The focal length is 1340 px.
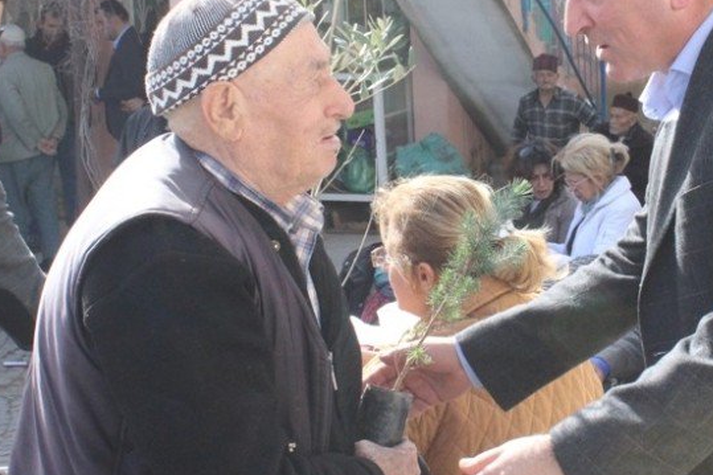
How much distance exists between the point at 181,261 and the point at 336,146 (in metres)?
0.46

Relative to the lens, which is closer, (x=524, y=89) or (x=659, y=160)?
(x=659, y=160)

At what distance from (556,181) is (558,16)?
3.66 m

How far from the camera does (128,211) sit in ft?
6.30

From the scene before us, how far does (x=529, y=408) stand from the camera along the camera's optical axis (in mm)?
2774

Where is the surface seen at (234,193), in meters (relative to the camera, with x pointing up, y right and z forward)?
(0.07, -0.19, 2.07)

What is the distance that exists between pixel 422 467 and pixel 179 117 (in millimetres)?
840

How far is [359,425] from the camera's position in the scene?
2.29 metres

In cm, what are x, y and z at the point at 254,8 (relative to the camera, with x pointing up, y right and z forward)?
(35, -16, 207)

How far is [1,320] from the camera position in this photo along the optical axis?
2867 mm

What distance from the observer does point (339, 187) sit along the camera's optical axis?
10.9 m

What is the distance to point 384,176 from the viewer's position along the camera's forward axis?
1055 cm

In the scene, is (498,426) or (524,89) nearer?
(498,426)

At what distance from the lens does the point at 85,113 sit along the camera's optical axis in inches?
373

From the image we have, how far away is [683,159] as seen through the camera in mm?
2212

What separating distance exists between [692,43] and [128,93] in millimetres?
8505

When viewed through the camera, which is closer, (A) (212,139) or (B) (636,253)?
(A) (212,139)

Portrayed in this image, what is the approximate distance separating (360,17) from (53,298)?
9.06 meters

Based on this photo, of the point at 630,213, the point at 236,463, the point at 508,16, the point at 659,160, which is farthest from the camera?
the point at 508,16

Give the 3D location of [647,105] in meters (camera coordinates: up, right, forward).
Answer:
(0.24, 0.54, 2.42)

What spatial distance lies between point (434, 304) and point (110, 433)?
757 mm

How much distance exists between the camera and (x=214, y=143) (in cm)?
208

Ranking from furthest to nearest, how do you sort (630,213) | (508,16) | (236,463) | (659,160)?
(508,16)
(630,213)
(659,160)
(236,463)
